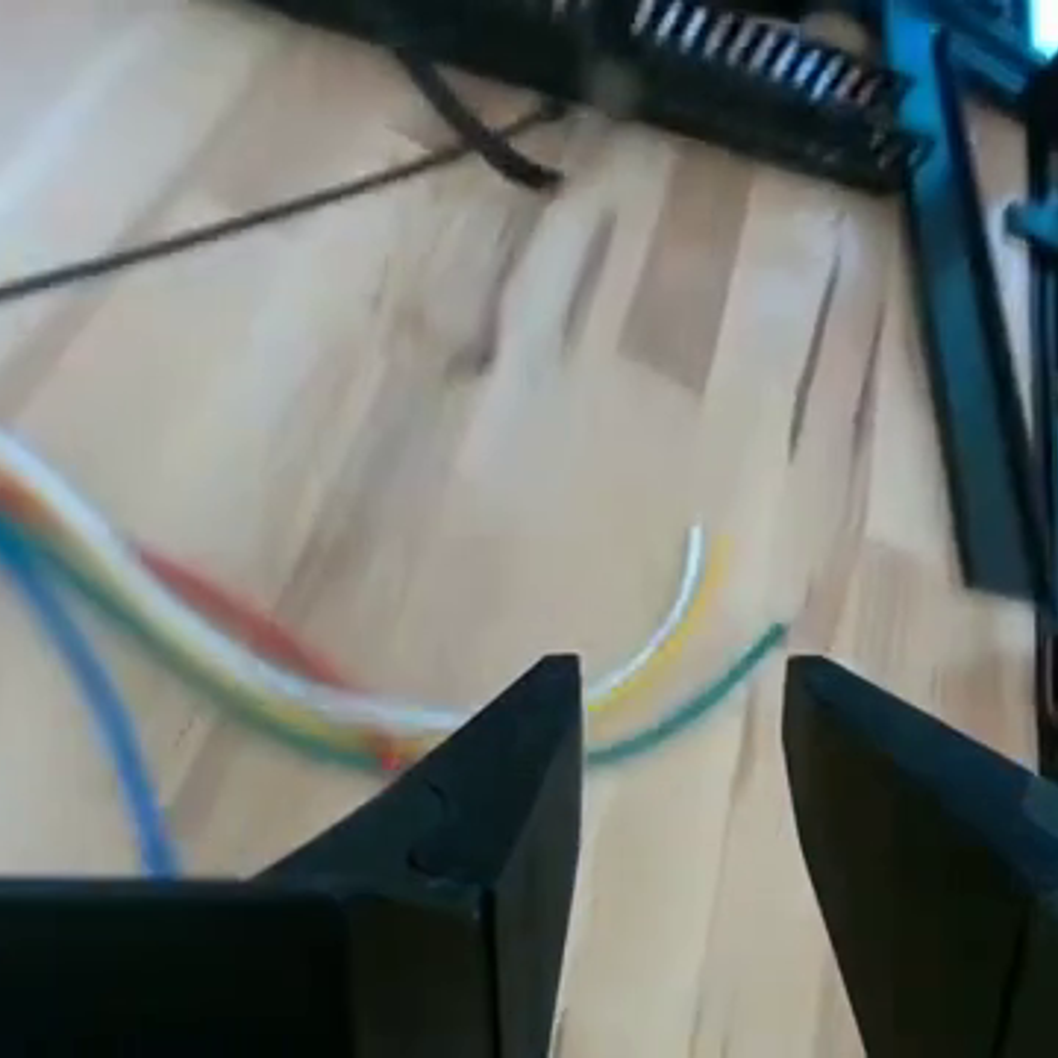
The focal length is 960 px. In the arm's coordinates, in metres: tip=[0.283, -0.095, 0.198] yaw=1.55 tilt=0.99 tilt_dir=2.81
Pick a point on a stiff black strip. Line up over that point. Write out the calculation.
Stiff black strip: pixel (265, 216)
Spot straight below the gripper: (315, 961)
Offset right in the image ≈ -0.060 m
Offset up in the image ≈ 0.258 m
Image right, in the arm's axes = (cos(yaw), sin(yaw)) = (cos(1.55), sin(1.55)) = (0.021, 1.000)
Image up, in the arm's axes = (-sin(yaw), cos(yaw)) = (-1.000, 0.021)
Move = offset right * image right + offset up * image up = -0.060 * (0.021, 1.000) + 0.258 * (-1.000, 0.021) = (-0.259, -0.055) m
Goal = tip + move = (0.283, -0.095) + (-0.259, -0.055) = (0.024, -0.150) m
Distance to move = sqrt((-0.259)^2 + (-0.055)^2) = 0.265 m
Lined up before moving (within 0.02 m)? 0.265 >= 0.02, so no
